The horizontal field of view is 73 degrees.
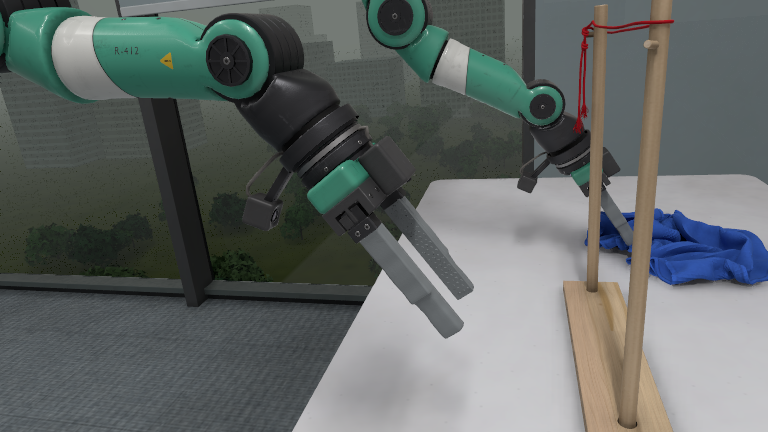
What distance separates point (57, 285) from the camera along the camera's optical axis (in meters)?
2.642

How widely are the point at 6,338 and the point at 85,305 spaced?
1.092 ft

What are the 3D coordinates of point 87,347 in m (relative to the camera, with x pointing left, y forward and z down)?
(1.218, 2.131, 0.540)

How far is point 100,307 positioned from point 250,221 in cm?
243.2

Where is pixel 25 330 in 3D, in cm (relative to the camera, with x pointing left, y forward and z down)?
(160.0, 231.5, 51.1)

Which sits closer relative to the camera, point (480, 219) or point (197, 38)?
point (197, 38)

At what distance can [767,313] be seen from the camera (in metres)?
0.618

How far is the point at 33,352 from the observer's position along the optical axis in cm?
213.0

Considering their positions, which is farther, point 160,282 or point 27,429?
point 160,282

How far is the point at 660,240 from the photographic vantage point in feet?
2.582

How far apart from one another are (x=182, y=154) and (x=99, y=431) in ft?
3.740

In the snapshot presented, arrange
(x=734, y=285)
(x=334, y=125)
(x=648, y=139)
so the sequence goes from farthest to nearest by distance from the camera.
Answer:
(x=734, y=285), (x=648, y=139), (x=334, y=125)

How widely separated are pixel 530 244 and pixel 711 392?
0.396 m

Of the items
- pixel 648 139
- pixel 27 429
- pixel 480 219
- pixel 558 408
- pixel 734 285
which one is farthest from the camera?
pixel 27 429

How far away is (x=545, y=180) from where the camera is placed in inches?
47.74

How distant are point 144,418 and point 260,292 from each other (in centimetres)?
76.9

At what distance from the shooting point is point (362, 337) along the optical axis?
0.645 metres

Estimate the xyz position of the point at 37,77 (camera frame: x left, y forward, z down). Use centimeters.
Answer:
(27.8, 41.6, -11.1)

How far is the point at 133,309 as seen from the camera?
7.933 feet

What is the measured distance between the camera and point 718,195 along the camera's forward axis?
1.016m

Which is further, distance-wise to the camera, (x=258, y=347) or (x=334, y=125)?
(x=258, y=347)

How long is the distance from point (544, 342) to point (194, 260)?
6.694 feet

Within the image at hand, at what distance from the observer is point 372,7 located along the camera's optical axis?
2.337ft
